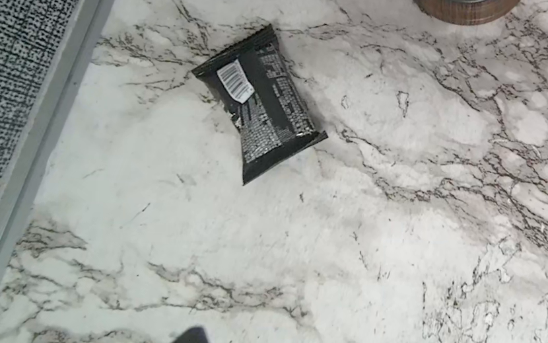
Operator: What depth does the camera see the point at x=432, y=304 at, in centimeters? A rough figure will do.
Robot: It's about 26 centimeters away.
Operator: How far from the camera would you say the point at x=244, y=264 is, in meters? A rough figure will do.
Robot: About 0.30 meters from the camera.
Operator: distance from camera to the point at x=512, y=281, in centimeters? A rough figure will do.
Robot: About 25 centimeters.
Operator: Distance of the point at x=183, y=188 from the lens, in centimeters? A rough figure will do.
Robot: Roughly 32 centimeters from the viewpoint.
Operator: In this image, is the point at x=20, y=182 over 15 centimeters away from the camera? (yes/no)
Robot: Yes.
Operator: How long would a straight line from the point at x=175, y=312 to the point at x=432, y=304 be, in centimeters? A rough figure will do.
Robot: The distance is about 15 centimeters.
